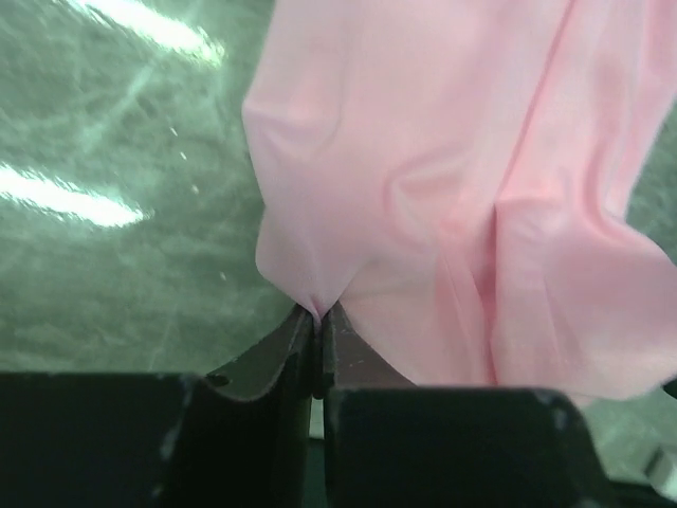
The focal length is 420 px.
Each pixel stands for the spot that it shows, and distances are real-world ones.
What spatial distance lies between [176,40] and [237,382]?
15.8 cm

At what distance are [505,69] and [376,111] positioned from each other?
7.4cm

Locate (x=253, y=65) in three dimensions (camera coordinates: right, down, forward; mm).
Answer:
(-37, -85, 183)

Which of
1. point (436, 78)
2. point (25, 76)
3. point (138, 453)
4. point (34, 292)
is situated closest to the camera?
point (138, 453)

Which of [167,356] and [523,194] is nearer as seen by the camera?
[167,356]

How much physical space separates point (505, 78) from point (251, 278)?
167mm

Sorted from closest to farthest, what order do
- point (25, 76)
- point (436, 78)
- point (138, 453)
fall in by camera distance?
point (138, 453), point (25, 76), point (436, 78)

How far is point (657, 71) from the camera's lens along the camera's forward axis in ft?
0.799

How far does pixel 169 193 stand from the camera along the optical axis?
18.8 cm

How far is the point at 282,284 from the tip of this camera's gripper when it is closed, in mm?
59

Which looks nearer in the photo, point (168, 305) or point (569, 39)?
point (168, 305)

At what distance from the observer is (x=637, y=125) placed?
24.8 centimetres

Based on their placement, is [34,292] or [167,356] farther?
[167,356]

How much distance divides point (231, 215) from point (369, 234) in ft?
0.221

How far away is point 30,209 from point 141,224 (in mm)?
43

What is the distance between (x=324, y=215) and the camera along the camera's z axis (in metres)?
0.197

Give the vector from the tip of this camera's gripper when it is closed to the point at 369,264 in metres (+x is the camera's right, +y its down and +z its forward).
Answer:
(0.022, -0.014, 0.056)

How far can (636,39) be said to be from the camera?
23.2 cm

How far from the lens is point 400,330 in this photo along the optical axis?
0.226 meters

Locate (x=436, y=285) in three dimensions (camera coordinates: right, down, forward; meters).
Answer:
(0.054, 0.015, 0.225)

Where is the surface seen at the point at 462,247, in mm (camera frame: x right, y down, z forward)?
(69, -5, 226)

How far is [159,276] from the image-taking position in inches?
7.72

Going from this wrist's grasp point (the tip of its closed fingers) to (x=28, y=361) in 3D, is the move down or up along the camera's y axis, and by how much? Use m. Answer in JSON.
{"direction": "down", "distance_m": 0.031}

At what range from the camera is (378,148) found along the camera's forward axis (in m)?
0.203

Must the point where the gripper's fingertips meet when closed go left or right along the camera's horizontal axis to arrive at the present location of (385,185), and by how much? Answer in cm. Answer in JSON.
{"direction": "right", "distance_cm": 3.0}

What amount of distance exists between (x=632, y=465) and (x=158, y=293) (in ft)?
1.344

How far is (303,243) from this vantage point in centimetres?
19.5
